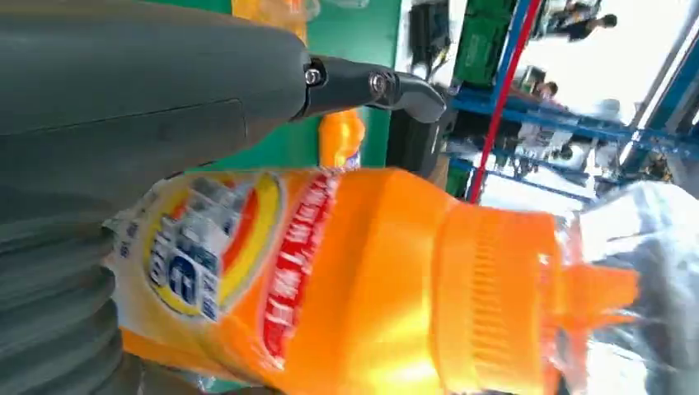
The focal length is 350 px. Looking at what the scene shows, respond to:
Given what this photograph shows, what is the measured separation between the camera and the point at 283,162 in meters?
0.535
